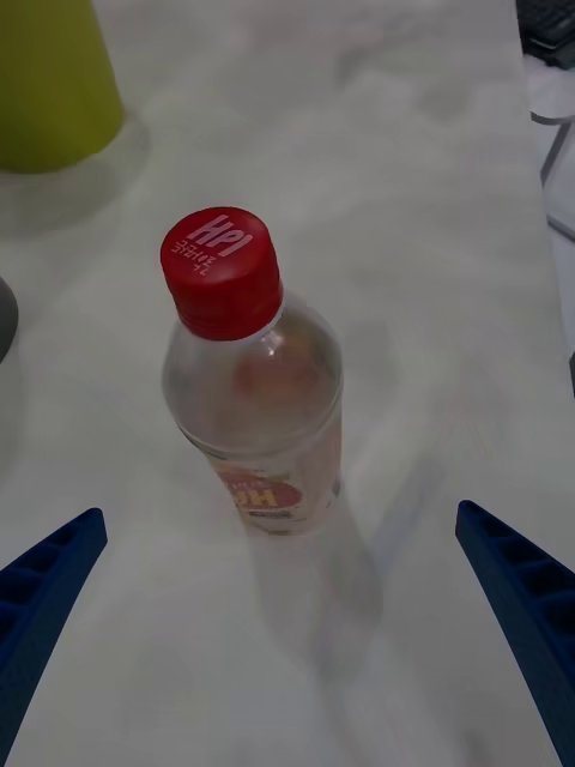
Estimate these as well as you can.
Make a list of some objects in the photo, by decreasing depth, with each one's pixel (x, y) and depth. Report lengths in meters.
1. yellow-green cup: [60, 103]; 0.440 m
2. plastic bottle with red cap: [253, 375]; 0.147 m

